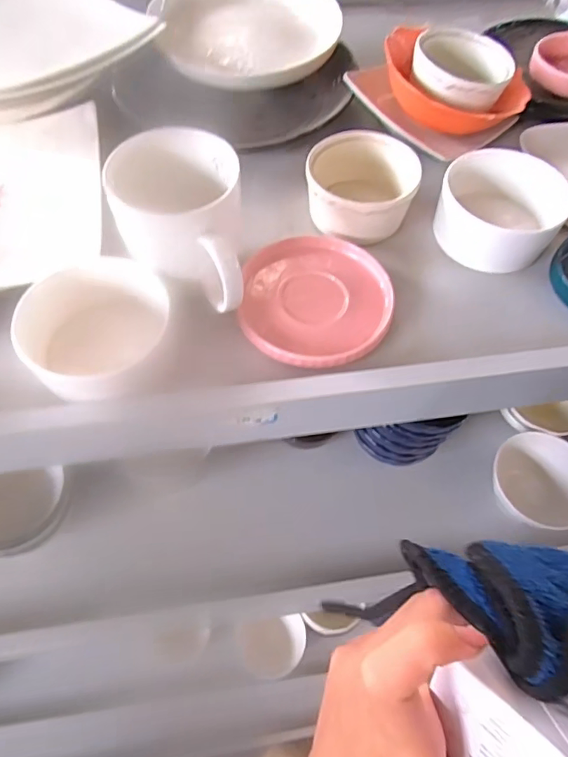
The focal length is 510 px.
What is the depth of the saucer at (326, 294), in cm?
40.1
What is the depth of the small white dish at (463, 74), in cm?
48.9
